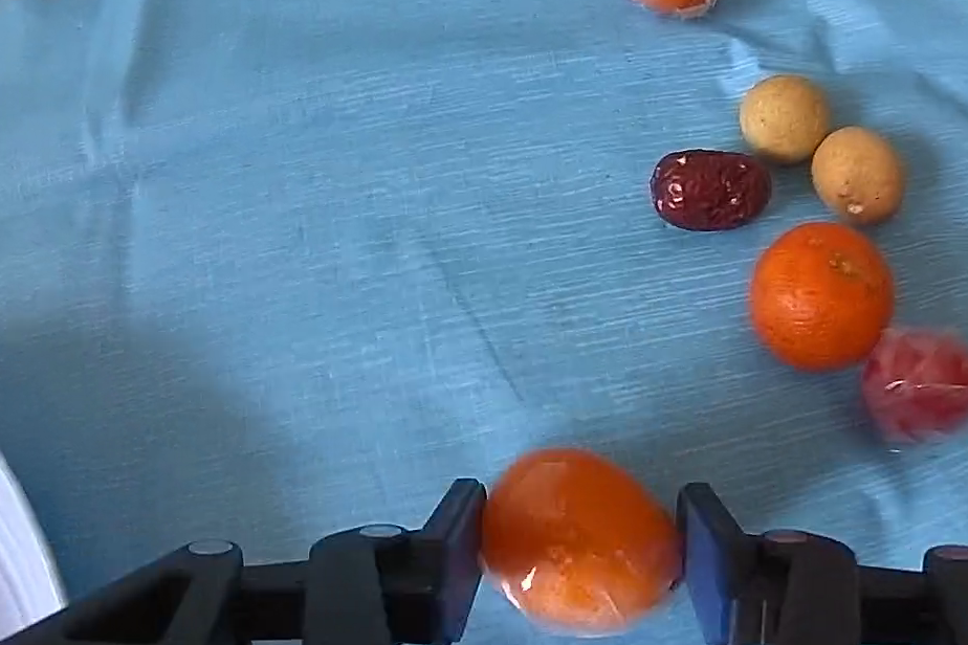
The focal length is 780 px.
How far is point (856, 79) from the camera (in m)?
0.236
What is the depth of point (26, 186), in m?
0.193
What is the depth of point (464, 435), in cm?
17.6
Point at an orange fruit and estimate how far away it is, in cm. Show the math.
Location: (821, 289)
Edge pixels: (821, 222), (821, 371)
Span in the image = 371 - 222 = 149 px
True span: about 3.6 cm
Distance from the camera = focal length * true span / span in the image = 780 * 3.6 / 149 = 18.8 cm
